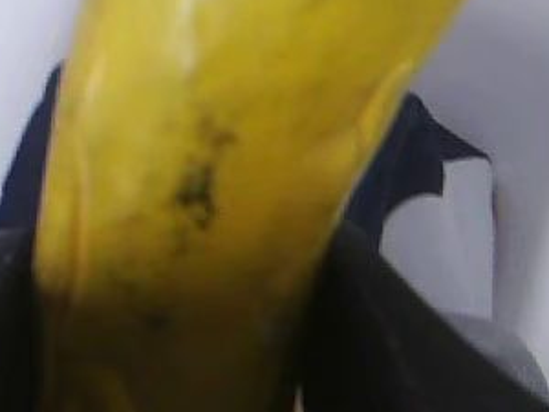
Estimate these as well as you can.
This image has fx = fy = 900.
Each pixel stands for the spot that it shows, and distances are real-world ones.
From the spot at pixel (423, 357) to the spot at pixel (209, 26) it is four centimetres.
Seen from the camera, the spot at pixel (308, 213) lies at a depth of nine centimetres.
From the camera's viewpoint, the closer of the spot at pixel (17, 286) and the spot at pixel (39, 79) is the spot at pixel (17, 286).
The 3D distance between the spot at pixel (333, 129) and the spot at pixel (39, 79) comes to fifty-six centimetres.
